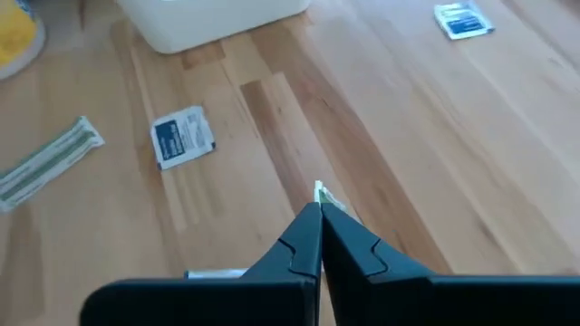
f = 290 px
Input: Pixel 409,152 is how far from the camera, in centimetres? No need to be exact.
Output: About 25 centimetres.
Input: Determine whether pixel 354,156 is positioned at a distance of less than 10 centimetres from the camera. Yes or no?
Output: no
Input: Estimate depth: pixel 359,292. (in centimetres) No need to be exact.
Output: Pixel 359,292 sits about 6 centimetres away.
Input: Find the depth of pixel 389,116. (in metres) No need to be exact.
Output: Roughly 0.27 metres.
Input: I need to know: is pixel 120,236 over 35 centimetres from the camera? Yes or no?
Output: no
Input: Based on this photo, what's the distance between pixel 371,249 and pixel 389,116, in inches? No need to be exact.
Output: Close to 9 inches.
